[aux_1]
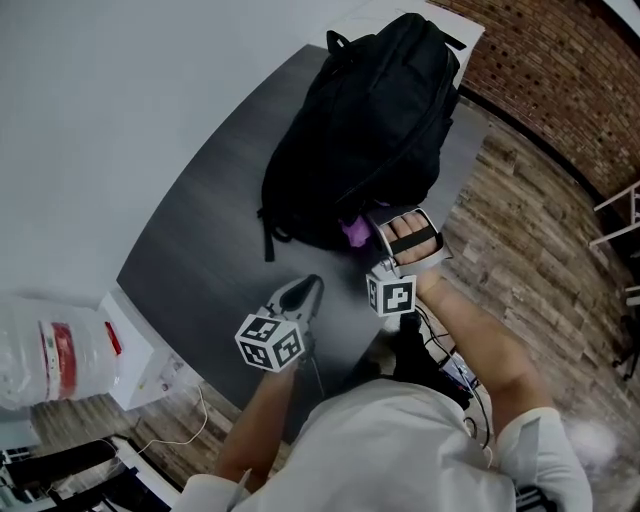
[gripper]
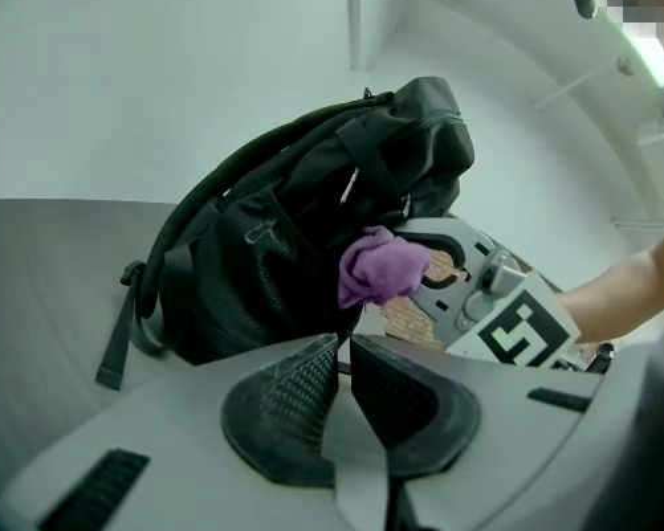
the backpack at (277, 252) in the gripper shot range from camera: 19 centimeters
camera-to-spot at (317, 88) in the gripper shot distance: 96 centimeters
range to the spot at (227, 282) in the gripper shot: 18 centimeters
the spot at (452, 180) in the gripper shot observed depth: 22 centimeters
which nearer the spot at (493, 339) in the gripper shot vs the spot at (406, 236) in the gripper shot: The spot at (493, 339) in the gripper shot
